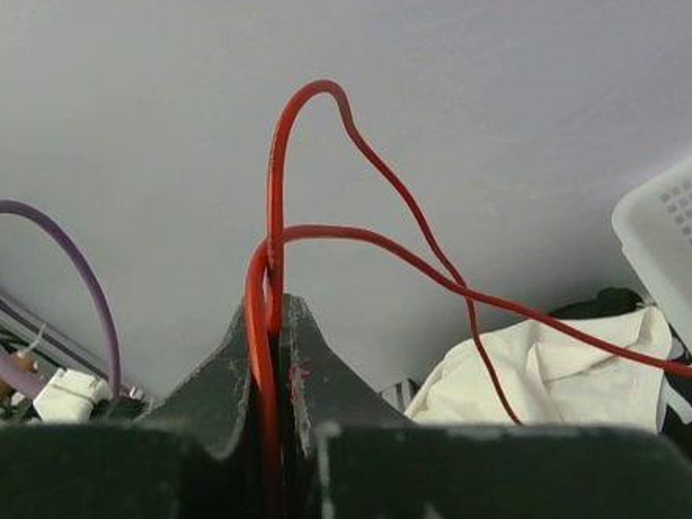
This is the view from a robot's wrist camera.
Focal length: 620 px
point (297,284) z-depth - 686 millimeters.
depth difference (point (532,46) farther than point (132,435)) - 492 millimeters.
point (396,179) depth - 600 millimeters.
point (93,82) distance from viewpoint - 523 millimeters.
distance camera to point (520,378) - 574 millimeters.
